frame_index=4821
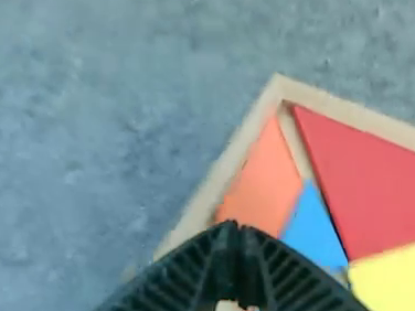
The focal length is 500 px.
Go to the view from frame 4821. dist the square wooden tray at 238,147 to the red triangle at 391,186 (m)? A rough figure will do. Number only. 0.06
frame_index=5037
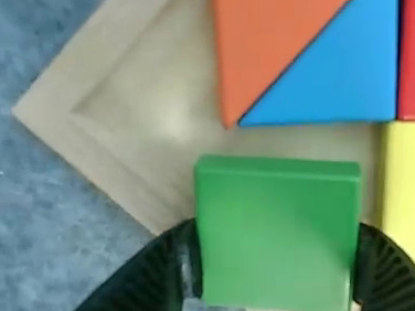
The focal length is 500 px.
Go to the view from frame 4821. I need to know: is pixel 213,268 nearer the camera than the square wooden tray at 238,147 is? Yes
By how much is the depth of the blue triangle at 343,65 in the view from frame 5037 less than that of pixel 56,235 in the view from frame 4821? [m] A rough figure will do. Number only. 0.10
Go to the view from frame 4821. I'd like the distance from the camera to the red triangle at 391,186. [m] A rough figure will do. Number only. 0.17
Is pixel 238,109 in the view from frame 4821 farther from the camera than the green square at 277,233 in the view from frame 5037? Yes
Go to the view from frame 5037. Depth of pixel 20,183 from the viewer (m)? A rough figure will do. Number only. 0.13
